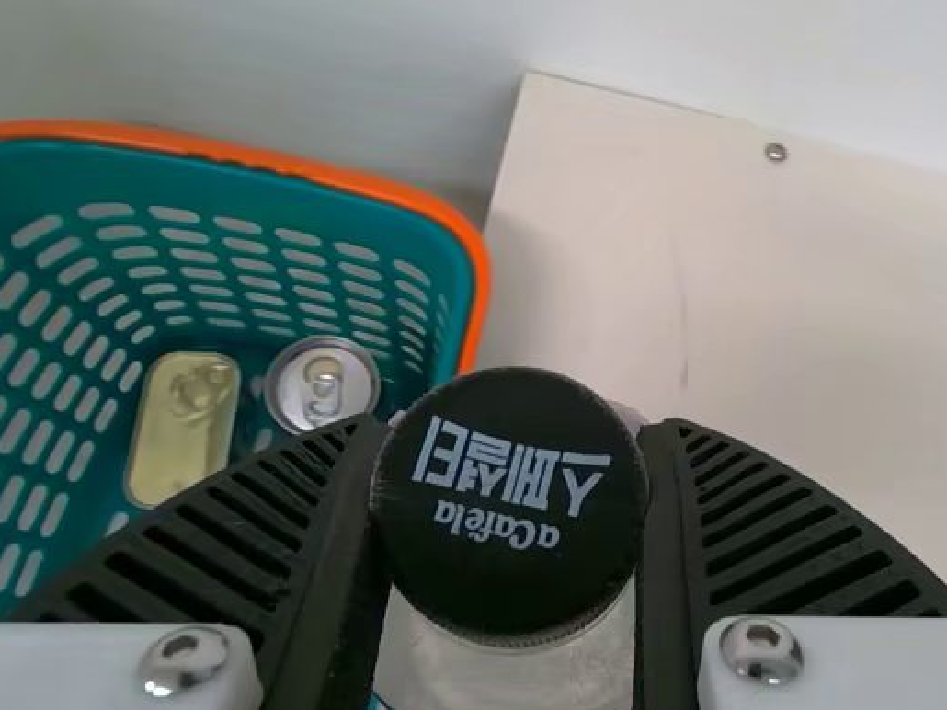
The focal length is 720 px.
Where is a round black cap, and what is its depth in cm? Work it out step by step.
Location: (510, 479)
Edges: (476, 374), (550, 638)
Apparent span = sqrt((550 - 476)^2 + (638 - 374)^2) = 274 px
Real span ≈ 3.9 cm
Depth = focal length * real span / apparent span = 720 * 3.9 / 274 = 10.2 cm
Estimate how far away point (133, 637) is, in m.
0.068
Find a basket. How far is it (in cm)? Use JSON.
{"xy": [138, 245], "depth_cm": 41.6}
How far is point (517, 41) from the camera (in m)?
0.440
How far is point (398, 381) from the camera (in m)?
0.506
